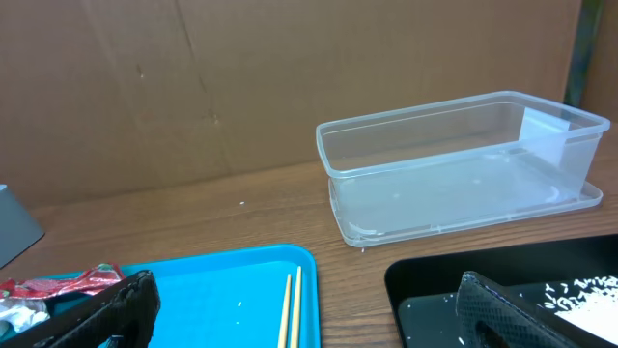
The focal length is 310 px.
### In the picture from the camera on the wrist, what's the up/down difference between the teal tray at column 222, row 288 and the gripper's direction line?
7.9 inches down

### Looking at the gripper, is the teal tray off to its left or its right?
left

### How far do I need to slide sideways to line up with the wooden stick at column 299, row 274?
0.3 inches to the left

### In gripper-forward terms, how far away is the teal tray from the tips?
7.8 inches

